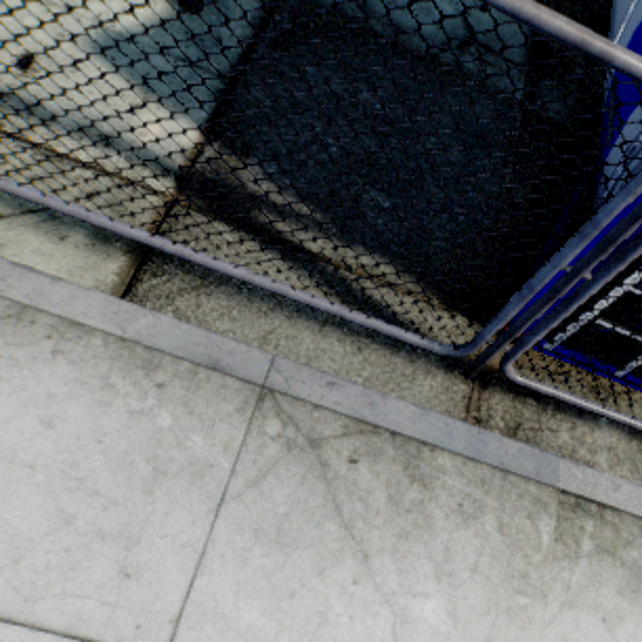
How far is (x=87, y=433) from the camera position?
3274mm

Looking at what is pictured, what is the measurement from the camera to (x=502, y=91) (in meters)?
5.14

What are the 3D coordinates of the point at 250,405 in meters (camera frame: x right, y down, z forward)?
(-0.34, 0.44, 3.51)

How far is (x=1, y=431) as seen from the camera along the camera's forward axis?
10.5 ft

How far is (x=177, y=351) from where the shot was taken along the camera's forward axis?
3.56 m

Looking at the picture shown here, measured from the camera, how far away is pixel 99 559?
3.04 metres

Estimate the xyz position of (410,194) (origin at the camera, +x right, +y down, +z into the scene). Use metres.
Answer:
(0.61, -0.83, 4.42)

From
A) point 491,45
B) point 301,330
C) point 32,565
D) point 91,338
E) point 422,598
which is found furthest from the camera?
point 491,45

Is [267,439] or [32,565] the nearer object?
[32,565]

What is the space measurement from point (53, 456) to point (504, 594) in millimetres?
2285

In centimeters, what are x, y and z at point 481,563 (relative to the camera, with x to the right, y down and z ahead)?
(85, 127, 338)

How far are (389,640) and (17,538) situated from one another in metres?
1.70

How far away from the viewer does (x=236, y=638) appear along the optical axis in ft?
9.83

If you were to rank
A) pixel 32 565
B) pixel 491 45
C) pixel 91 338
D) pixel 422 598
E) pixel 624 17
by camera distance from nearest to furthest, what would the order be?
pixel 32 565
pixel 422 598
pixel 91 338
pixel 624 17
pixel 491 45

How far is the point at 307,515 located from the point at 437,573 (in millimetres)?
728

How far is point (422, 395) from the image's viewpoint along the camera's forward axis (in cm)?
376

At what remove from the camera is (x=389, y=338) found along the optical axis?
3.88 metres

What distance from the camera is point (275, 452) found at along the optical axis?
3423 mm

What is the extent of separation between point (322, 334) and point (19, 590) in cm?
183

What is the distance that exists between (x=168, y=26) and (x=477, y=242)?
2.43 m

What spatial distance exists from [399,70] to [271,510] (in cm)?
332

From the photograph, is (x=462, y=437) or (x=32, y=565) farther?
(x=462, y=437)

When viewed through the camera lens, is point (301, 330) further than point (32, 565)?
Yes
